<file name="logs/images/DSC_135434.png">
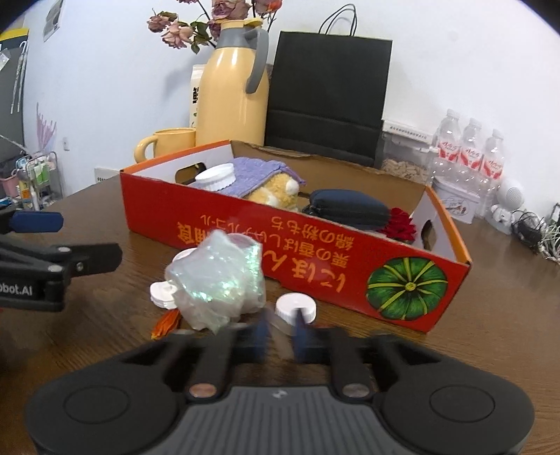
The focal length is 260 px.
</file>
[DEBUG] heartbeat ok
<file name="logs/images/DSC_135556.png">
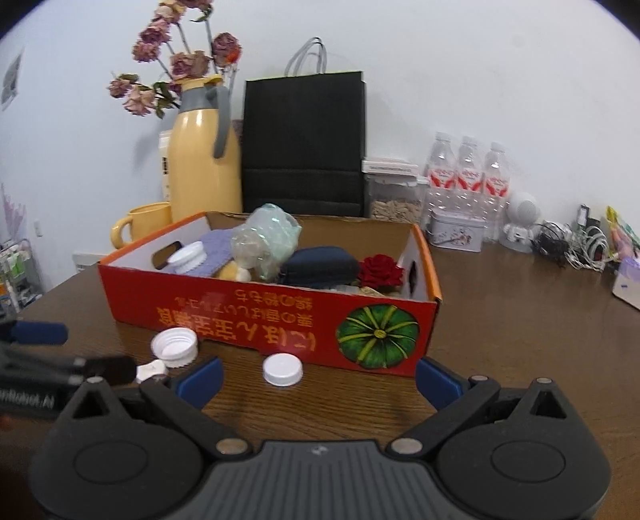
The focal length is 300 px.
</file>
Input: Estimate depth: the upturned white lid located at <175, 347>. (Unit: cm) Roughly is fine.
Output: The depth of the upturned white lid located at <175, 347> is 22 centimetres.
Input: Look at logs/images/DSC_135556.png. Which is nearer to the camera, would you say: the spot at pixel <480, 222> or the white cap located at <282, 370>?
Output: Out of the spot at pixel <480, 222> and the white cap located at <282, 370>, closest to the camera is the white cap located at <282, 370>.
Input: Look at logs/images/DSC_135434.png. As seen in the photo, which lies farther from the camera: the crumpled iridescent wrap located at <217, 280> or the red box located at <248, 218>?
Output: Seen from the camera, of the crumpled iridescent wrap located at <217, 280> and the red box located at <248, 218> the further one is the red box.
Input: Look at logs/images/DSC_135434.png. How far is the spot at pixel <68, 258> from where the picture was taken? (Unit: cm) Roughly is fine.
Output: The distance from the camera to the spot at pixel <68, 258> comes out to 10 centimetres.
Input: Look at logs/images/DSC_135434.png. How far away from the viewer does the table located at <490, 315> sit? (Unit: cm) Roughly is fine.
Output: In camera coordinates, the table located at <490, 315> has a depth of 20 centimetres.
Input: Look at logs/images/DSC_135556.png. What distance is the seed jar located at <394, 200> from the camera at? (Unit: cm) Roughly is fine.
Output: In camera coordinates, the seed jar located at <394, 200> has a depth of 52 centimetres.
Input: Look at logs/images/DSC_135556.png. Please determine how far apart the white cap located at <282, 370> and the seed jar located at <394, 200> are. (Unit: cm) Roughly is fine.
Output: distance from the white cap located at <282, 370> to the seed jar located at <394, 200> is roughly 41 centimetres
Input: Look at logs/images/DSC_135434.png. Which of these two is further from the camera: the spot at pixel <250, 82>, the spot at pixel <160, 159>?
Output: Out of the spot at pixel <250, 82> and the spot at pixel <160, 159>, the one further from the camera is the spot at pixel <250, 82>.
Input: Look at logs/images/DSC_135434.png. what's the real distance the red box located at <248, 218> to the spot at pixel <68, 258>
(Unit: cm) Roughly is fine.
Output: The distance from the red box located at <248, 218> to the spot at pixel <68, 258> is 13 centimetres.
